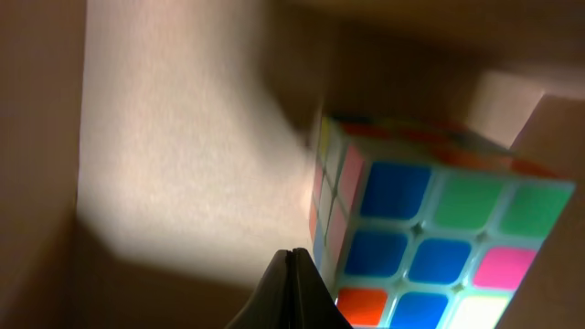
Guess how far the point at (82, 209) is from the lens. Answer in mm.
Roughly 136 millimeters.
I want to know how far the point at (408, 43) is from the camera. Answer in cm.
Its depth is about 11 centimeters.
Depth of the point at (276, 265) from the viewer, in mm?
About 79 millimeters.
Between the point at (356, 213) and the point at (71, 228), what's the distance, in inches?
About 5 inches apart.
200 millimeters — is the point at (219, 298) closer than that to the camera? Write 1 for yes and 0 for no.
1
